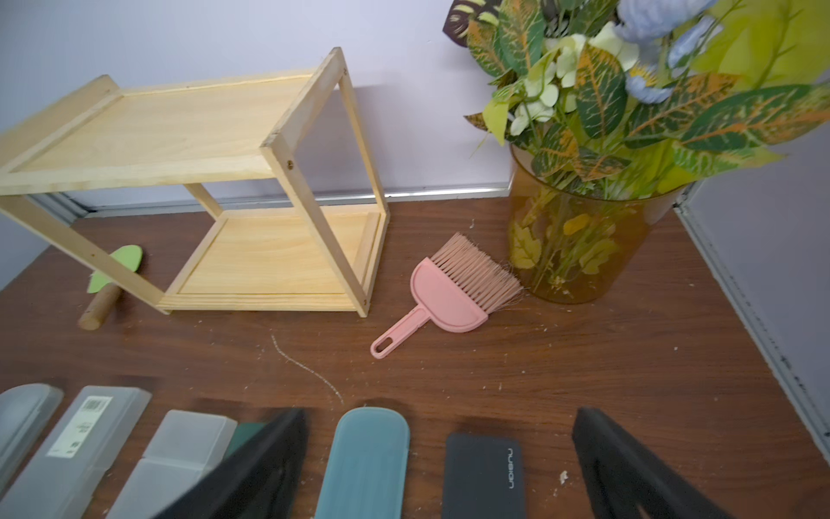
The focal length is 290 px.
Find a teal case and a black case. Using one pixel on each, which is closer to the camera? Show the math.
Teal case: pixel (368, 459), depth ≈ 28.3 cm
Black case: pixel (482, 476), depth ≈ 25.6 cm
Depths: 25.6 < 28.3
Answer: black case
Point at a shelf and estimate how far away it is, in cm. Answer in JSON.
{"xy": [148, 130], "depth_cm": 27.3}
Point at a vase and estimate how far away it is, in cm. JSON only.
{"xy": [579, 251], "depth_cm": 29.4}
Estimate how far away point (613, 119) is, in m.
0.23
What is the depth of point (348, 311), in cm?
40.5
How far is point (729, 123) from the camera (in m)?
0.17
